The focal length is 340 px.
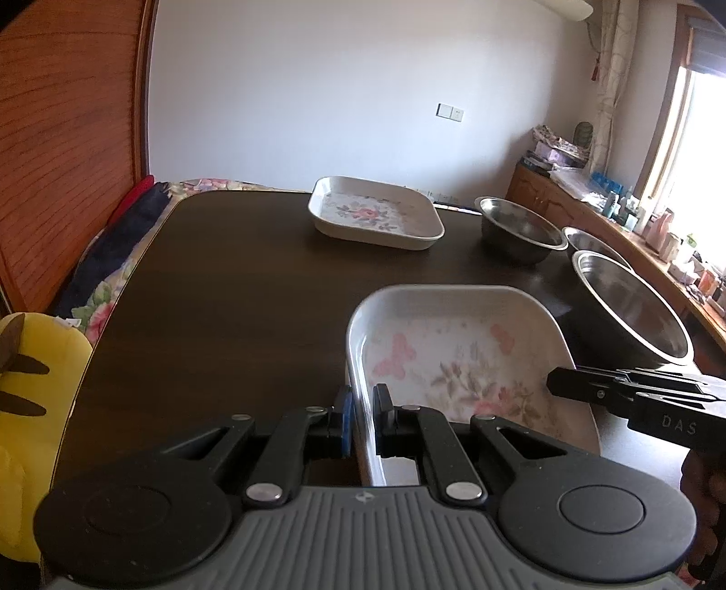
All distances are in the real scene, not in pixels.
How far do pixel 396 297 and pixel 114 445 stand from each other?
0.571 ft

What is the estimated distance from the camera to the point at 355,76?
1.512 meters

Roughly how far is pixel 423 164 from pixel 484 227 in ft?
5.719

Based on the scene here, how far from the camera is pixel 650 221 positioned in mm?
1236

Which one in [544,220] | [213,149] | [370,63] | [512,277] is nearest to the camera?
[512,277]

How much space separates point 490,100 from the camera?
1.646 metres

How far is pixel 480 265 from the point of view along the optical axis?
0.346m

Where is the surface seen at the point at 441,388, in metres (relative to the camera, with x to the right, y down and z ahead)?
(0.037, 0.037, 0.168)

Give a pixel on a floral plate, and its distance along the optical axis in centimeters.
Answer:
[463, 363], 17.6 centimeters

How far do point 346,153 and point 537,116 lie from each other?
4.188 ft

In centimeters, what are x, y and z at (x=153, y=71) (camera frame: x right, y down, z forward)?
(-122.7, -139.4, 124.2)

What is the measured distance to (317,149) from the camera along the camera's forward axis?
5.816 ft

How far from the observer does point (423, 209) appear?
0.405 metres

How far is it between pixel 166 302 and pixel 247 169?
1867 millimetres

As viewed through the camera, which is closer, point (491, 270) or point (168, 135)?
point (491, 270)

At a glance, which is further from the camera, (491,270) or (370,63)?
(370,63)

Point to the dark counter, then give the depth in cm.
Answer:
(218, 291), 24.1 cm

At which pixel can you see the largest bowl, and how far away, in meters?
(631, 304), 0.301 meters

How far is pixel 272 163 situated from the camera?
1.786 m

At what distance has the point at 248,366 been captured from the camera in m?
0.196
